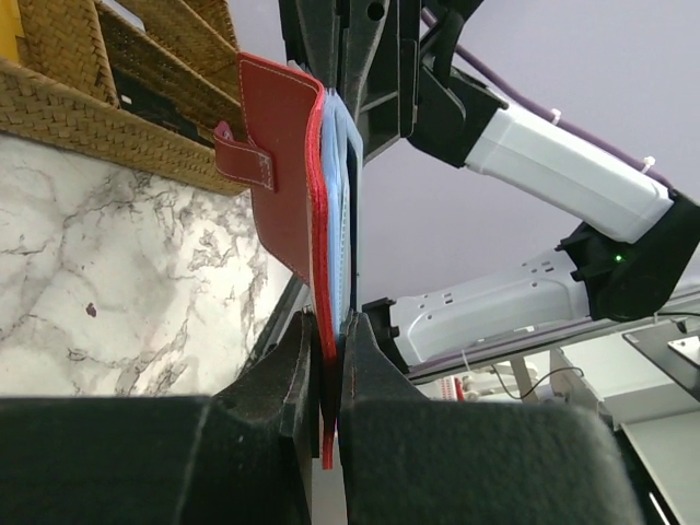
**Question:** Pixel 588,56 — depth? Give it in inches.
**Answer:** approx. 23.1 in

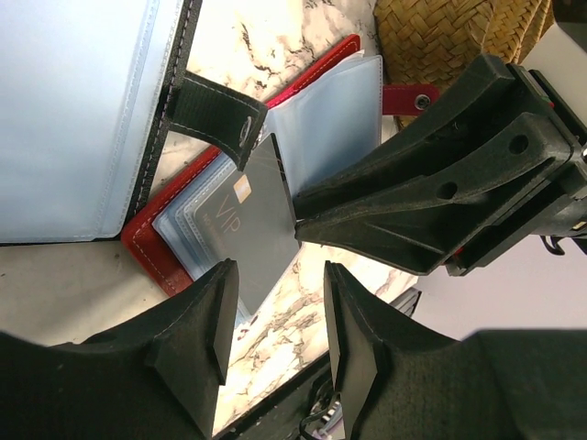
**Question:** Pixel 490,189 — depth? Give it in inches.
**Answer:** approx. 5.7 in

